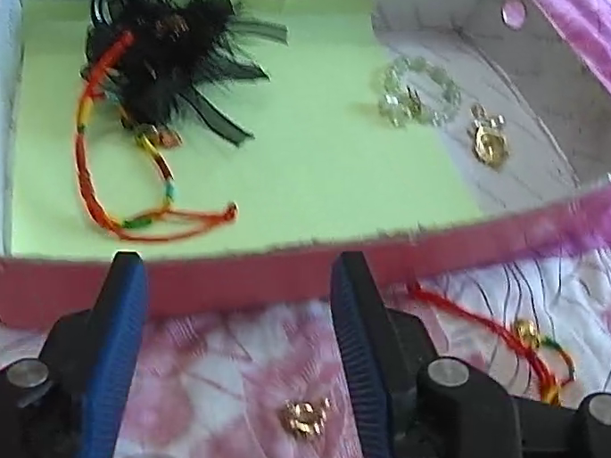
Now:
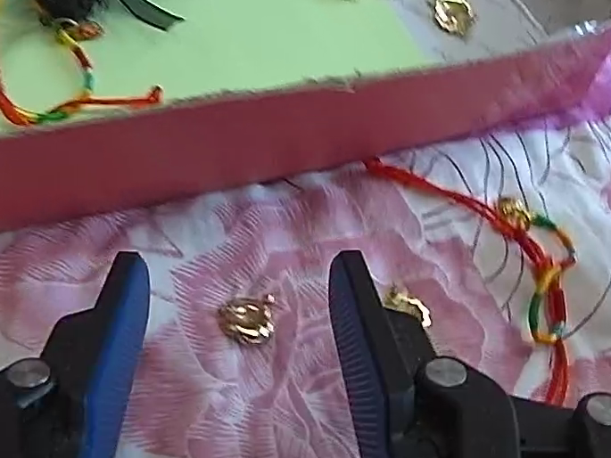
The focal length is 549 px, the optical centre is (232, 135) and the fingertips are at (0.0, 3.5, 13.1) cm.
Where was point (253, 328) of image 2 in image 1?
[307, 425]
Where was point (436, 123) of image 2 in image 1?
[469, 252]
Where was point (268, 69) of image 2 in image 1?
[328, 193]
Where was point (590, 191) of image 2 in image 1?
[592, 314]
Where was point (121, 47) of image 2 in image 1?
[197, 158]
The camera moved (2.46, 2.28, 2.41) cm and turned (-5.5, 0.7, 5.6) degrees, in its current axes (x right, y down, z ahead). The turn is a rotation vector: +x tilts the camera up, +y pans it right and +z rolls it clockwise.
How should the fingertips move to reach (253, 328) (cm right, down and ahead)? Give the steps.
In image 1: (307, 425)
Lens distortion: too large to triangulate
Depth by eye ≈ 14.1 cm
Right of the camera ≈ 0.6 cm
Down from the camera ≈ 5.2 cm
From the fingertips = (right, down, depth) - fingertips = (0.6, 5.2, 14.1) - (0.0, 3.5, 13.1) = (0.6, 1.7, 1.0) cm
Between the fingers? no
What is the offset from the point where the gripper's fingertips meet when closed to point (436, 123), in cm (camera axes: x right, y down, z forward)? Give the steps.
In image 1: (469, 252)
Lens distortion: too large to triangulate
Depth by eye ≈ 17.0 cm
Right of the camera ≈ 6.7 cm
Down from the camera ≈ -0.4 cm
From the fingertips = (right, down, depth) - fingertips = (6.7, -0.4, 17.0) - (0.0, 3.5, 13.1) = (6.7, -3.9, 3.9) cm
Between the fingers? no
